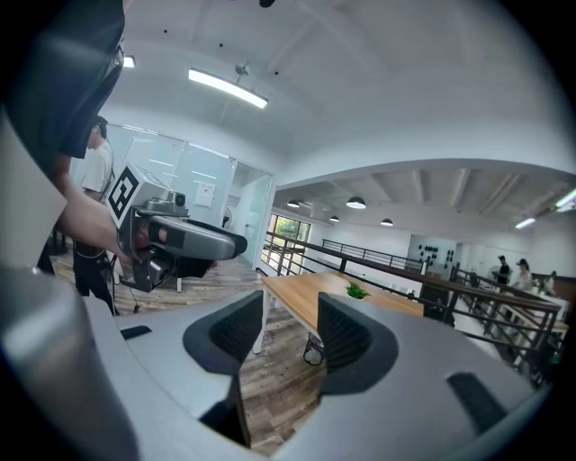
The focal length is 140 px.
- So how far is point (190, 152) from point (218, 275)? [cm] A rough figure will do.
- 244 cm.
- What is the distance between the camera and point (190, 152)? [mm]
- 2068 mm.
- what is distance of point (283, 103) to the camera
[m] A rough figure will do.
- 2.22 m.
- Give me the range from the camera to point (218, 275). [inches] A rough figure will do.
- 94 in.
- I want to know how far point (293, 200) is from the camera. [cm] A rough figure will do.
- 566 cm.
